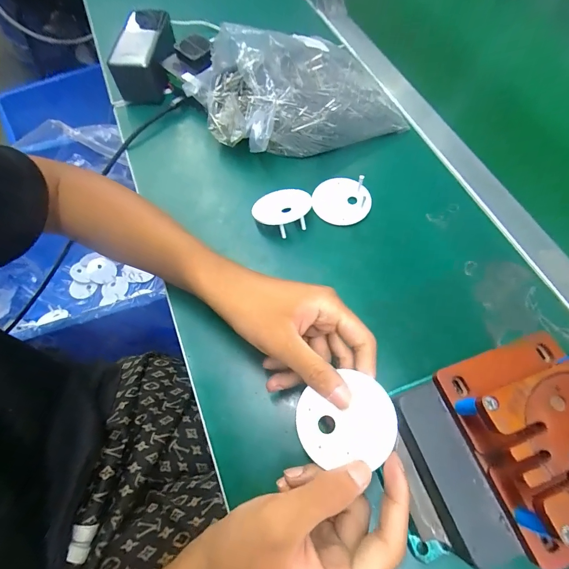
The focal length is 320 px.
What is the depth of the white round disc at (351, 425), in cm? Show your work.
Endpoints: (295, 420), (397, 420)
True size ≈ 6.7 cm
Size in the image = 397 − 295 = 102 px
Depth = focal length × true size / size in the image = 320 × 6.7 / 102 = 21.0 cm
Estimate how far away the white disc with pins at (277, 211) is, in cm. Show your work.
Endpoints: (251, 209), (311, 209)
True size ≈ 6.5 cm
Size in the image = 311 − 251 = 60 px
Depth = focal length × true size / size in the image = 320 × 6.5 / 60 = 34.7 cm
